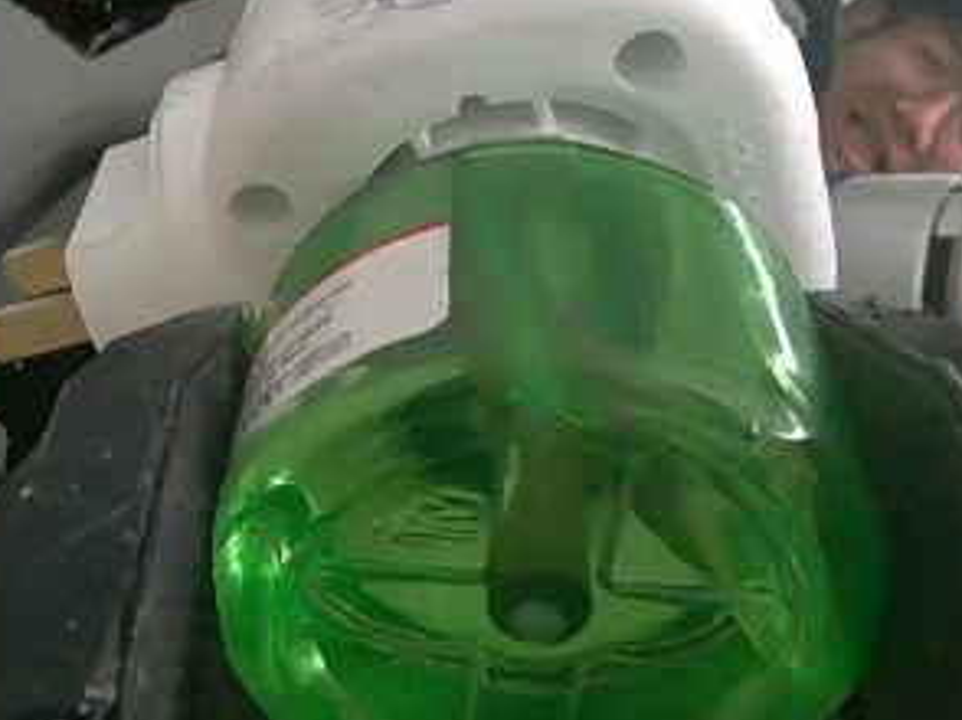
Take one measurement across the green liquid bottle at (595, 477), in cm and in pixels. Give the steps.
True span: about 3.7 cm
Endpoints: (230, 477), (858, 477)
Apparent span = 858 - 230 = 628 px
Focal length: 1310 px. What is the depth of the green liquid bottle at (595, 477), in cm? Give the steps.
Distance from the camera = focal length * true span / apparent span = 1310 * 3.7 / 628 = 7.7 cm
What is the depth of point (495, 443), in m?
0.075
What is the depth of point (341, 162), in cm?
10.7
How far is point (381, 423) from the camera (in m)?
0.075
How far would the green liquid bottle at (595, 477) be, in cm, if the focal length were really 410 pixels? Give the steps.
Distance from the camera = focal length * true span / apparent span = 410 * 3.7 / 628 = 2.4 cm
